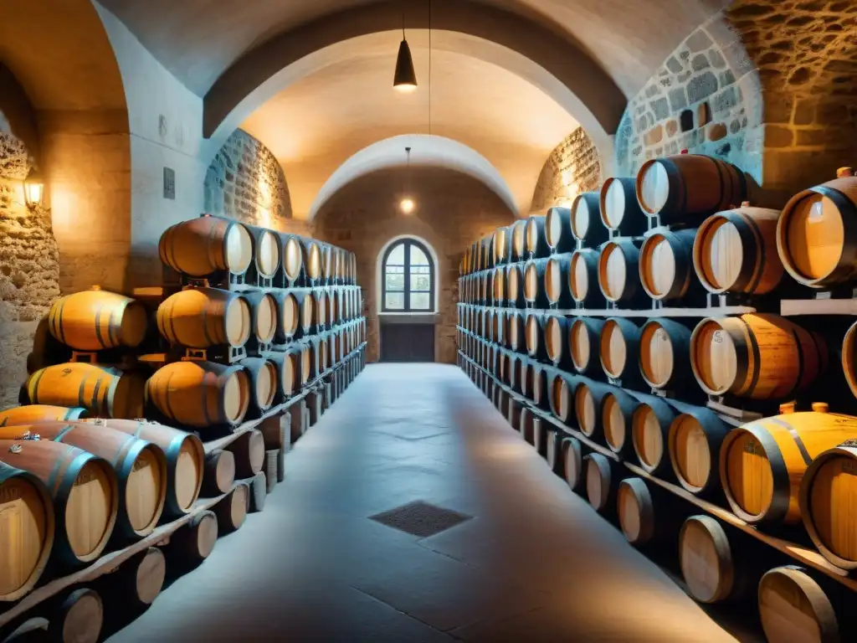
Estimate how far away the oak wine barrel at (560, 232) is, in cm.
529.3
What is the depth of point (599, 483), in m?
4.023
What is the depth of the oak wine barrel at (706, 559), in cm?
271.9
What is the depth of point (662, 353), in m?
3.418
